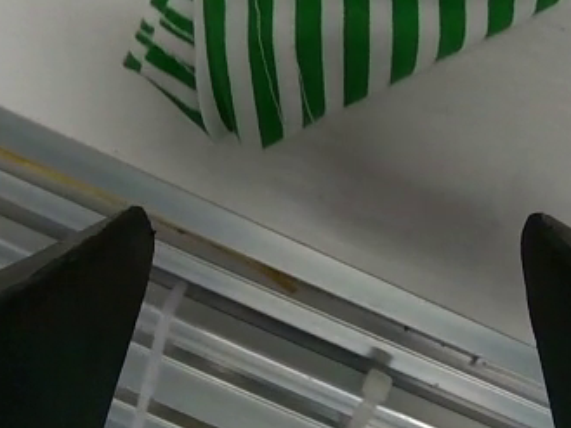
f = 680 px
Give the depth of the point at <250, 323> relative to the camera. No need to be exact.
roughly 21 centimetres

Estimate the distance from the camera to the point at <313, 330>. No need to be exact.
roughly 21 centimetres

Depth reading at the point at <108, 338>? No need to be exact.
roughly 13 centimetres

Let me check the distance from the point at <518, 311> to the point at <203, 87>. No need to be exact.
roughly 10 centimetres

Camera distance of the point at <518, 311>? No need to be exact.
roughly 18 centimetres

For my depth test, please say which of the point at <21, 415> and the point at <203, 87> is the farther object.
the point at <203, 87>

